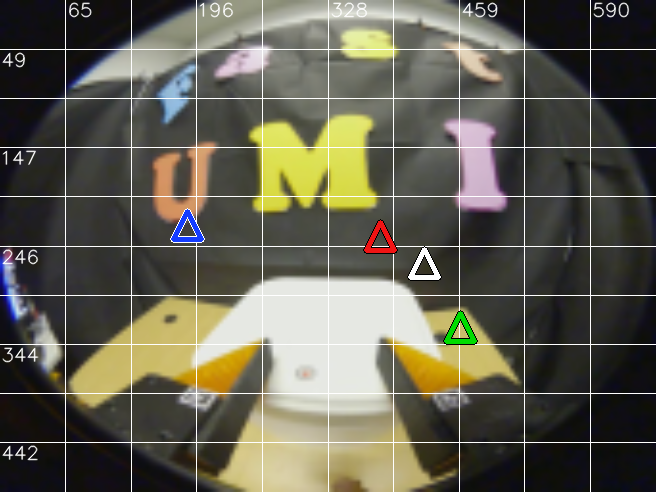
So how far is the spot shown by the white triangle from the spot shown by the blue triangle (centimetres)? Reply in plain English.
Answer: Approximately 75.4 centimetres.
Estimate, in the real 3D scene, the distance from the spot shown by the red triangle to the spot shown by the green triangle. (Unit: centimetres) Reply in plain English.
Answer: Around 39.2 centimetres, point to point.
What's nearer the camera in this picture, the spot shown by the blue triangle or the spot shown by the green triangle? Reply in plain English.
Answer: Pretty sure it's the spot shown by the green triangle.
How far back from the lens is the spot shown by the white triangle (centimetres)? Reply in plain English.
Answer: I'd estimate 56.1 centimetres.
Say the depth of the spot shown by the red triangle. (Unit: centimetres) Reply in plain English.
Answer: I'd estimate 56.2 centimetres.
